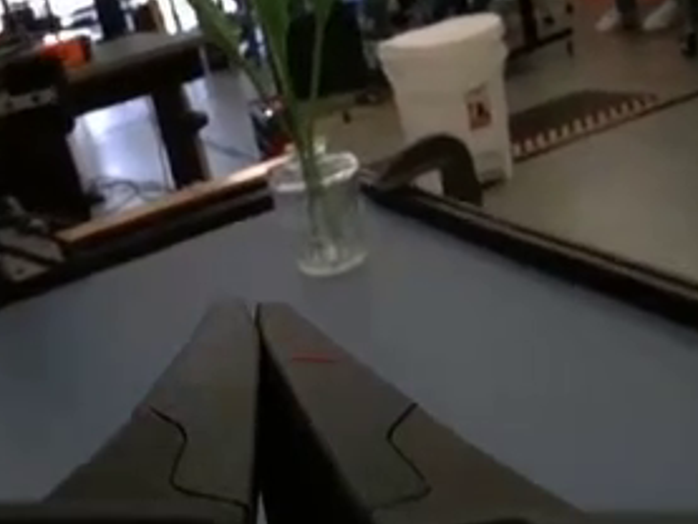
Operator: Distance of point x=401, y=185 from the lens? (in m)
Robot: Around 0.74 m.
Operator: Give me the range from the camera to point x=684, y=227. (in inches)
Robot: Around 102 in.
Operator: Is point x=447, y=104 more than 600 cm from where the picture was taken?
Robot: No.
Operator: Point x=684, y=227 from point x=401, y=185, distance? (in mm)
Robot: Around 2069 mm.
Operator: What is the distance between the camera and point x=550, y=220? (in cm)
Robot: Around 284 cm.
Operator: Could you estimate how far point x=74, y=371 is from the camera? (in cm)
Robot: Around 55 cm.
